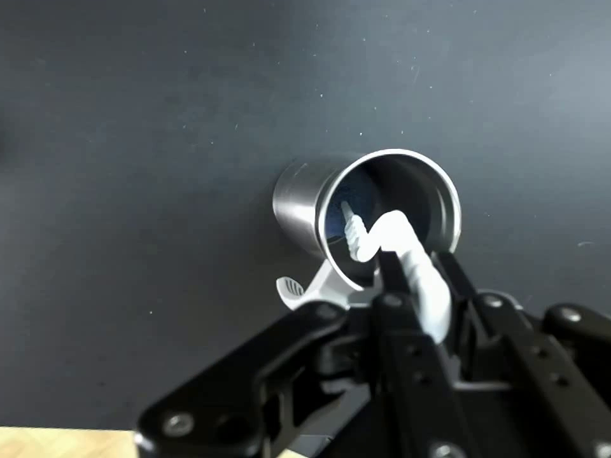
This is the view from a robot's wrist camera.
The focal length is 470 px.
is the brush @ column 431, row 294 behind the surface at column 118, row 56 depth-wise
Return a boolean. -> False
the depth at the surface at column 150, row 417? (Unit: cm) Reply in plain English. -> The depth of the surface at column 150, row 417 is 8.6 cm.
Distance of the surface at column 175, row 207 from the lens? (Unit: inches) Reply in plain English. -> In camera coordinates, the surface at column 175, row 207 has a depth of 18.6 in.
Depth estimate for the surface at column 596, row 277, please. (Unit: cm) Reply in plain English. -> In this image, the depth of the surface at column 596, row 277 is roughly 54.9 cm.
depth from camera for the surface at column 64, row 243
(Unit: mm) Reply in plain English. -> The range from the camera to the surface at column 64, row 243 is 464 mm.
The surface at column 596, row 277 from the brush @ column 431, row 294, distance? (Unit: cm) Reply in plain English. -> Going straight from the surface at column 596, row 277 to the brush @ column 431, row 294 covers 51.8 cm.
